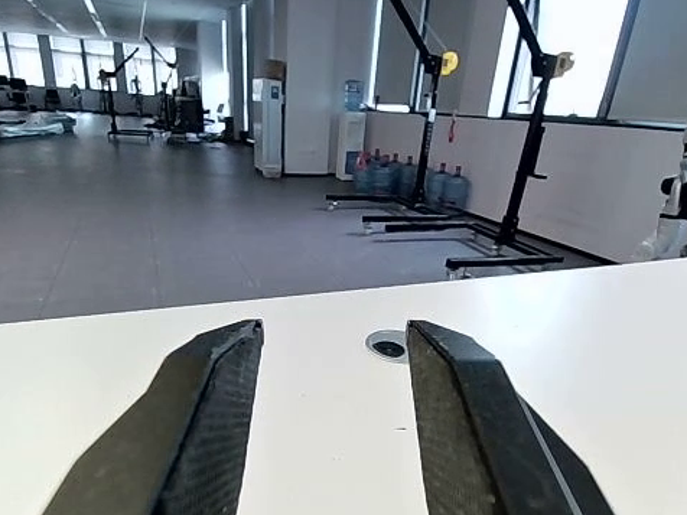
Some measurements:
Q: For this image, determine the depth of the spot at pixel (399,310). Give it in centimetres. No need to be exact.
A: 45 cm
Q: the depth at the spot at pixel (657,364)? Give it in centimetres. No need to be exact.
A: 39 cm
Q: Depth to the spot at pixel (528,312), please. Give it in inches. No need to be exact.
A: 19 in
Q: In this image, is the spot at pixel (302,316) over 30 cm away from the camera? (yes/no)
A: yes
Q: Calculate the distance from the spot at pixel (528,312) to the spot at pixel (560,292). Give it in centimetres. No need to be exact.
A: 9 cm
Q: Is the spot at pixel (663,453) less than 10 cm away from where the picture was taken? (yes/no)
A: no
